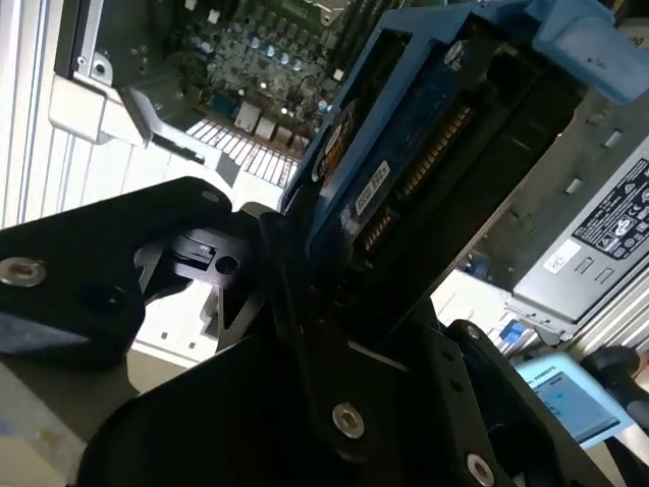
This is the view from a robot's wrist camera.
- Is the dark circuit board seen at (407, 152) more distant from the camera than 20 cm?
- no
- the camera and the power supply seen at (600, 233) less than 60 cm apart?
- yes
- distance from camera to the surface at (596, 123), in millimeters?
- 297 mm
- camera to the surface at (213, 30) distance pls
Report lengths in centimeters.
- 35.2 cm
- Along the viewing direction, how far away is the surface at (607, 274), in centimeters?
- 29.9 cm
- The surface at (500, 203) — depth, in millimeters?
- 84 mm
